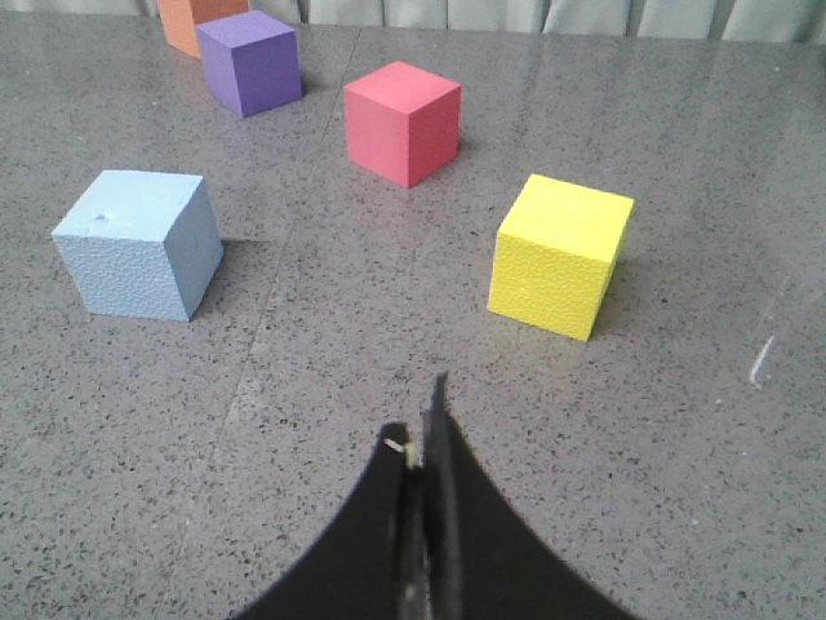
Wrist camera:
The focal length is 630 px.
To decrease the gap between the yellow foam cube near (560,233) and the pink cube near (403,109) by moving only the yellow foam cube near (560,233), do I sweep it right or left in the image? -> Left.
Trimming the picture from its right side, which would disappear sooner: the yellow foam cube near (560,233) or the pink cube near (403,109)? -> The yellow foam cube.
